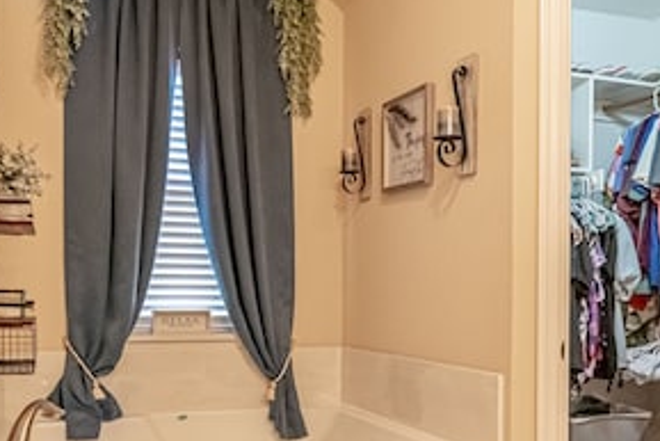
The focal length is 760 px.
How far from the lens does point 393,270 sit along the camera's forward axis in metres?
2.98

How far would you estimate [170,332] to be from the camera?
3.26 meters

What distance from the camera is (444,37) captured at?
2.63 m

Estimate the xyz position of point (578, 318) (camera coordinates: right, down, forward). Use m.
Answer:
(0.99, 0.39, 2.96)

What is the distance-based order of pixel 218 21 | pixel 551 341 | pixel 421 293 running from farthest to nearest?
pixel 218 21
pixel 421 293
pixel 551 341

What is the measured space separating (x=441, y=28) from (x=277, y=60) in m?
0.93

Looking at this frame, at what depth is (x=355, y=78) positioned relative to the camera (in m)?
3.38

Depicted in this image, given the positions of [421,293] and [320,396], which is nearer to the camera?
[421,293]

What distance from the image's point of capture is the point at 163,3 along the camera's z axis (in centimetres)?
320

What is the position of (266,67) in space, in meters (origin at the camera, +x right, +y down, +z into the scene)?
(-0.27, -0.67, 3.33)

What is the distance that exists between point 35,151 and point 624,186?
7.91 ft

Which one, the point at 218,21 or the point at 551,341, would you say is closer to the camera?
the point at 551,341

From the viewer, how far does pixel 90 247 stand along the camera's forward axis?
305 cm

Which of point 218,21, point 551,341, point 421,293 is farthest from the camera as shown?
point 218,21

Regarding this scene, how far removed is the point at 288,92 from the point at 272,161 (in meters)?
0.32

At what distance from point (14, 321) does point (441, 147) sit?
1540 millimetres

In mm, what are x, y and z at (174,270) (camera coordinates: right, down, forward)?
(-657, 214, 3292)

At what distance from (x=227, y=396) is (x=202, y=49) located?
1479 mm

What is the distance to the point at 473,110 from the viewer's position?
2420mm

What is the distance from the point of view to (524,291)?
2.20 meters

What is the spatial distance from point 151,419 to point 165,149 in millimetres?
1102

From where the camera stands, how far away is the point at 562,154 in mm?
2183
